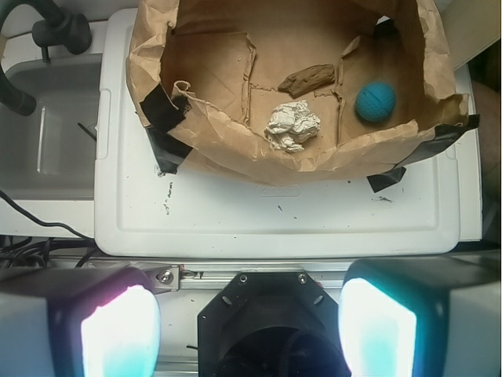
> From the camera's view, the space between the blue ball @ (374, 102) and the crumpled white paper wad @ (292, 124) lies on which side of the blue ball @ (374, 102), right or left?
Left.
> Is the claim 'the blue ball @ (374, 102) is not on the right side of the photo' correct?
No.
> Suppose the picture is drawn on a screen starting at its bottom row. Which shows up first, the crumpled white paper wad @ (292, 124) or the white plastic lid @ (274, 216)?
The white plastic lid.
